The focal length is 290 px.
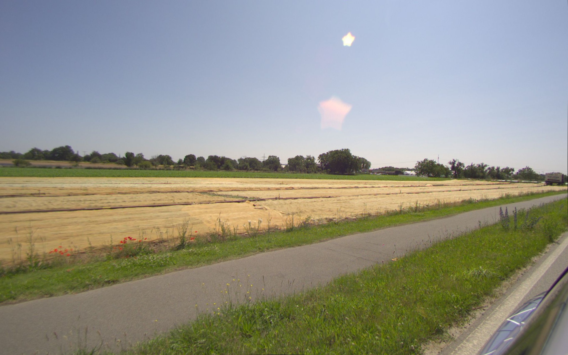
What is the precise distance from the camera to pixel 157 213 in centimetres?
1342

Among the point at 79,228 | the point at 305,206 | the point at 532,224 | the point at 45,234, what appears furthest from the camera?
the point at 305,206

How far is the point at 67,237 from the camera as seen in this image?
883 centimetres

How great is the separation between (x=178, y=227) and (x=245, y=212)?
3861mm

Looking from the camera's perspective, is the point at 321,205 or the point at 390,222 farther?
the point at 321,205

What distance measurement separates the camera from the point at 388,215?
44.2 feet

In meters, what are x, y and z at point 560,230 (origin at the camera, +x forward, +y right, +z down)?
(7.73, 7.37, 1.42)

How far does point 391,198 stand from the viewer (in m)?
25.0

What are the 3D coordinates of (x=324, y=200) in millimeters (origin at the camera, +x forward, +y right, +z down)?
(21954, 3313, 1865)

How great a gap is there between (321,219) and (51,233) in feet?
31.8

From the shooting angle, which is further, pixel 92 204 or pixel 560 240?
pixel 92 204

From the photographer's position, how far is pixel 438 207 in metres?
16.8

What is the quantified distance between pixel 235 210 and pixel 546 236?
11.8 meters

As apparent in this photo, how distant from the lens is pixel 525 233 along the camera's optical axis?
7191 millimetres

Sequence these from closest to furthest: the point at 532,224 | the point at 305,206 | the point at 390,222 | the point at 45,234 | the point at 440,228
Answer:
the point at 532,224 < the point at 45,234 < the point at 440,228 < the point at 390,222 < the point at 305,206

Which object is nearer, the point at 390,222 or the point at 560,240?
the point at 560,240

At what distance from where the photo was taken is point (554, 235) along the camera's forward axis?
7040mm

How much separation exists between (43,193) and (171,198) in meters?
10.8

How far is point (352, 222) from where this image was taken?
11.3m

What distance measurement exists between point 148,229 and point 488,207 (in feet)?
61.8

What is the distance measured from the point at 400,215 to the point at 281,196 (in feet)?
36.8

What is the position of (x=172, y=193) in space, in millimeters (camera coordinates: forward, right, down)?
(24235, -8899, 1556)

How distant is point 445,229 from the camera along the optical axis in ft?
33.8
